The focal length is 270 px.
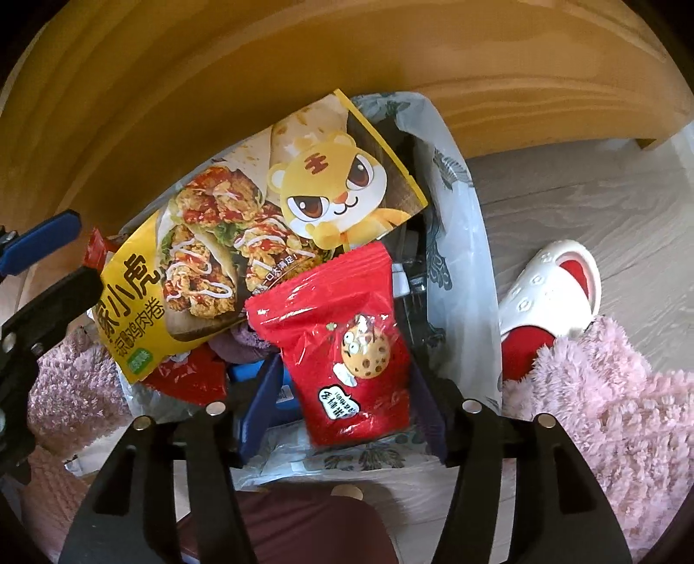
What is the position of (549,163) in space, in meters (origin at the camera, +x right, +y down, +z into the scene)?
(0.297, -0.181, 0.273)

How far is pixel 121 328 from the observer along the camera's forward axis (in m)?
0.126

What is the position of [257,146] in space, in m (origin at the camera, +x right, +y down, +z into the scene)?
(-0.044, -0.071, 0.115)

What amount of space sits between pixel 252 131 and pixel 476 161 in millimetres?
294

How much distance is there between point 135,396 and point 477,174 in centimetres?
44.7

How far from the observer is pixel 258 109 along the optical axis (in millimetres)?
117

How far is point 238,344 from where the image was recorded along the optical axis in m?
0.167

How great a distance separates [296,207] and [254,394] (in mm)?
85

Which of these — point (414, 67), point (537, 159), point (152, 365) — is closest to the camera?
point (414, 67)

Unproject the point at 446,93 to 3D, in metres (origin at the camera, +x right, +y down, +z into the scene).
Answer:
(0.067, -0.130, 0.134)

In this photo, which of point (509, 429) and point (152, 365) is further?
point (152, 365)

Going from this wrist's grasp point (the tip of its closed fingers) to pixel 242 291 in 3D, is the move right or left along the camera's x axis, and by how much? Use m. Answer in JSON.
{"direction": "left", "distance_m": 0.054}

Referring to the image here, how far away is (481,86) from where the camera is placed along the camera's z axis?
5.00 inches

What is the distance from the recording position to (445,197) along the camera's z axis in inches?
4.65

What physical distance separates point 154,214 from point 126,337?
0.274 feet

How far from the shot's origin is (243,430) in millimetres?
70

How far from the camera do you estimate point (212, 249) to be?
0.124 m

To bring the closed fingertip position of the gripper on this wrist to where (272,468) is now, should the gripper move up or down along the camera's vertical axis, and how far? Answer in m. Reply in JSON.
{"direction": "down", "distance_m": 0.088}

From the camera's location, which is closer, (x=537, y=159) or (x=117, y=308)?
(x=117, y=308)

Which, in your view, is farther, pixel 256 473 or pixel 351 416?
pixel 256 473

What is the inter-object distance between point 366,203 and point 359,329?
0.201 ft

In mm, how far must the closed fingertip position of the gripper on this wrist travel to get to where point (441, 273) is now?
65

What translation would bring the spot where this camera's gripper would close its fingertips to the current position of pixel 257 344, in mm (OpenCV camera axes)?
(-56, -1, 32)

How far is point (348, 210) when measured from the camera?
0.127 m

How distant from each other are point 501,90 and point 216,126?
0.194 m

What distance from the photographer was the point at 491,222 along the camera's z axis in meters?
0.297

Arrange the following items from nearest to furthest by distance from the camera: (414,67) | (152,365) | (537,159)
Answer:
(414,67)
(152,365)
(537,159)
